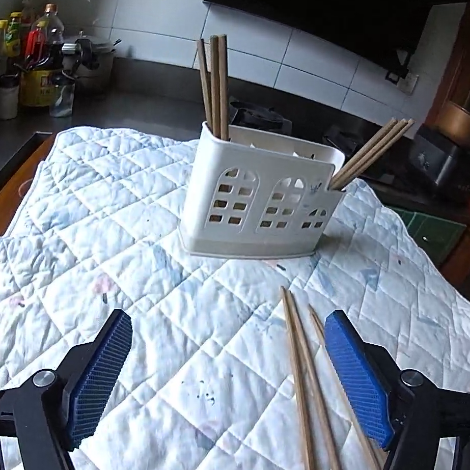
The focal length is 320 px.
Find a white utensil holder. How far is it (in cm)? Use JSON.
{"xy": [257, 198], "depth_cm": 33.7}
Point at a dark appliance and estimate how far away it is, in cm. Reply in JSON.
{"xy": [441, 164], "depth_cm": 98.4}
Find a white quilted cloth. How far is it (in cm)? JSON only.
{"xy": [192, 469], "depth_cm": 17.4}
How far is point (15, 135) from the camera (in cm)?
53.5
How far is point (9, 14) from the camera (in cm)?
58.8
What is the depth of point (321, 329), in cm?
31.6
